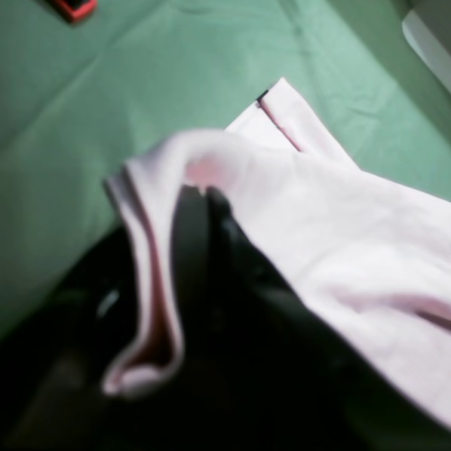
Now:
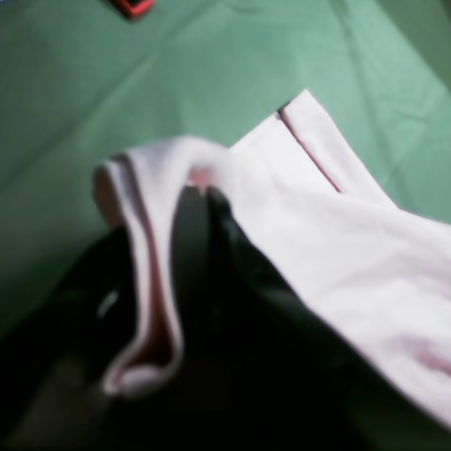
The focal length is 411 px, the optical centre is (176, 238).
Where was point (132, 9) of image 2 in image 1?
[73, 12]
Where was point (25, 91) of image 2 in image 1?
out of view
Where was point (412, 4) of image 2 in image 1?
[362, 1]
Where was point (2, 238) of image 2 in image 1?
out of view
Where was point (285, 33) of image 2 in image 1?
[234, 33]
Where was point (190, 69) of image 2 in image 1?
[136, 72]
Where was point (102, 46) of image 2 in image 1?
[43, 51]
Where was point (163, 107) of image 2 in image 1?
[108, 112]
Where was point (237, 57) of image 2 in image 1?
[186, 59]
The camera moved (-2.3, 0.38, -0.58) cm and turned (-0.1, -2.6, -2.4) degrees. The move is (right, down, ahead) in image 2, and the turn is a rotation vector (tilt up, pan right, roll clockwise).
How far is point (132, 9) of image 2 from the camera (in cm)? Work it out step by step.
In image 1: (73, 12)
Lens distortion: small
Without the rotation = (73, 12) rotated by (0.1, 2.6, 2.4) degrees = (102, 10)
Shift in x = 102 - 132 = -30 px
Pixels from centre = 102 - 176 = -74 px
Depth = (focal length · move right - pixels from centre · move ahead) / shift = (411 · (-2.3) - (-74) · (-0.58)) / (-30) = (-945.3 - 42.92) / (-30) = -988.22 / (-30) = 32.9 cm
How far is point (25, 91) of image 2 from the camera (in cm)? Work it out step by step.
In image 1: out of view, so can't triangulate
Depth ≈ 28.6 cm
